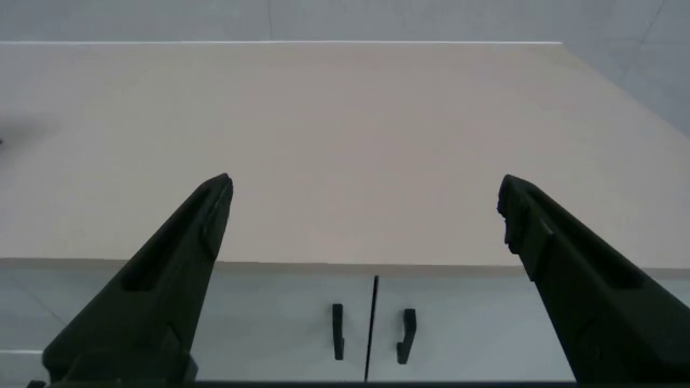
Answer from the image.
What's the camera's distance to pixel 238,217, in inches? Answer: 14.4
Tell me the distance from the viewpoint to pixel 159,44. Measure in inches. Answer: 28.9
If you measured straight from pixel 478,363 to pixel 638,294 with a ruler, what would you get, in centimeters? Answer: 46.6
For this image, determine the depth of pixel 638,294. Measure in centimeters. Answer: 7.2
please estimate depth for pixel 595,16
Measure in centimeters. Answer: 77.0
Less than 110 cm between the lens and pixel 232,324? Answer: yes
